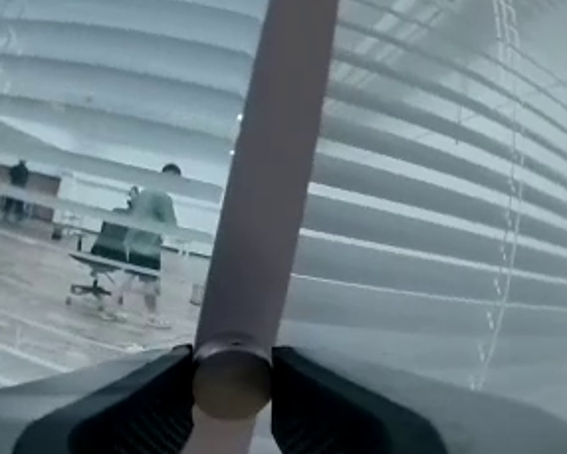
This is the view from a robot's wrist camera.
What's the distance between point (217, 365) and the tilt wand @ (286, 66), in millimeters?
120 millimeters

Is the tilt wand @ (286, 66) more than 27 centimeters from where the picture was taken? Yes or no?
No

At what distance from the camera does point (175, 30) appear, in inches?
4.8 inches

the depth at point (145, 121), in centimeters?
12.5 centimeters

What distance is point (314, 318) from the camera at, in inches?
6.0 inches

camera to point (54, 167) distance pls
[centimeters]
12.1 centimeters

